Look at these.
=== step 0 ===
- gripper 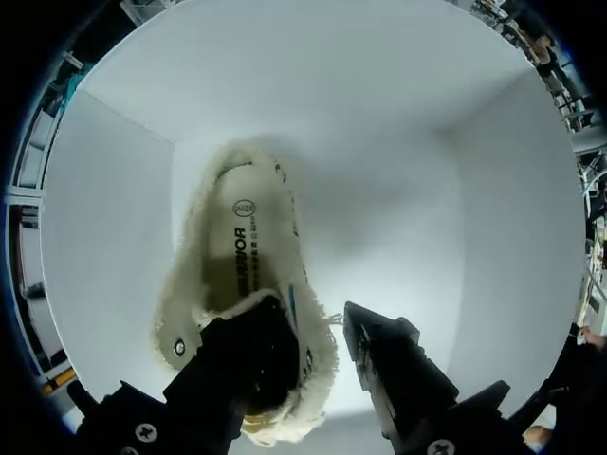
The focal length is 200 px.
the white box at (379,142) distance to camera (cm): 16
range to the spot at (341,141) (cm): 16
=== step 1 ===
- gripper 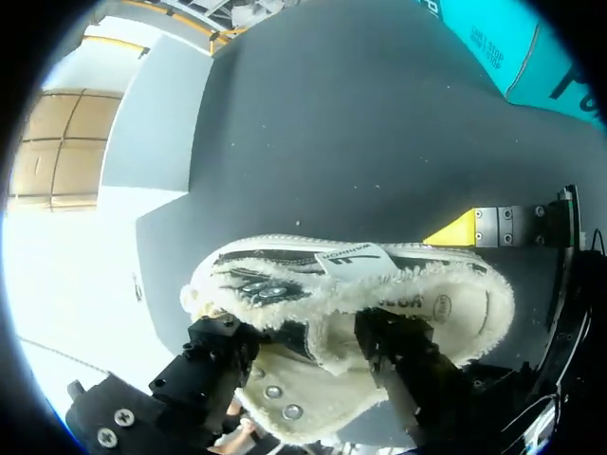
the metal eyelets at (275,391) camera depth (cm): 9
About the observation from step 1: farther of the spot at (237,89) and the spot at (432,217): spot at (237,89)
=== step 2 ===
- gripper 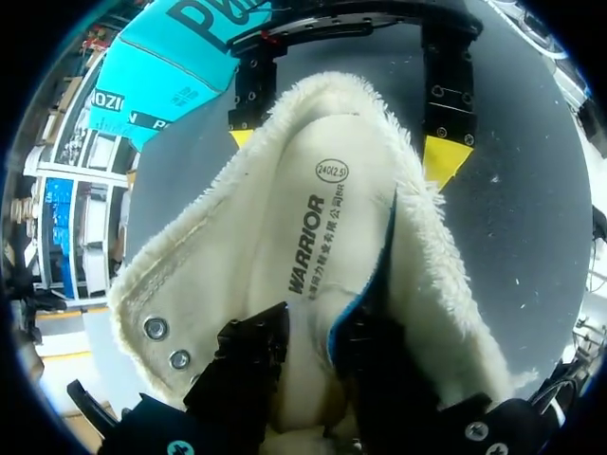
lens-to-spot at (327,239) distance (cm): 9
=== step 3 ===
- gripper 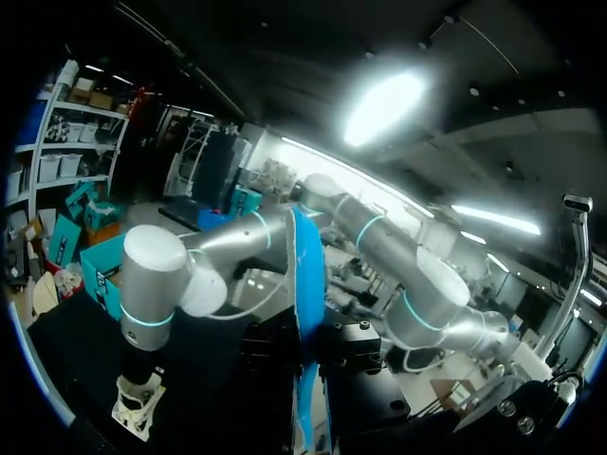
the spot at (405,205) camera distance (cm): 549
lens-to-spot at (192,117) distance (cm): 353
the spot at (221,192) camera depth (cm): 174
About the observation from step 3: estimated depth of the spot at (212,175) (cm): 169
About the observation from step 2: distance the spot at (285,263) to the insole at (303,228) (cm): 2
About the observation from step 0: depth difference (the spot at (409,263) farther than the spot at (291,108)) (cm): 2
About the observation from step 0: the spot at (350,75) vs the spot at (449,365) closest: spot at (350,75)
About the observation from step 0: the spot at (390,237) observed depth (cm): 16
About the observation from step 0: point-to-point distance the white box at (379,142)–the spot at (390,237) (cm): 9
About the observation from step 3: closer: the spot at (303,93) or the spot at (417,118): spot at (417,118)
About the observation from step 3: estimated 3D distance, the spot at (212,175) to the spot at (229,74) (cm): 307
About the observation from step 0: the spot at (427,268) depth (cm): 16
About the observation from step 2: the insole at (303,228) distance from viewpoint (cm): 10
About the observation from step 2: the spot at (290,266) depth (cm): 10
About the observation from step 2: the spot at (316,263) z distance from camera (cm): 10
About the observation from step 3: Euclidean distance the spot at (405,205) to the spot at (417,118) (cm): 336
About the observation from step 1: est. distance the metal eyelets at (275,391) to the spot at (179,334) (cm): 36
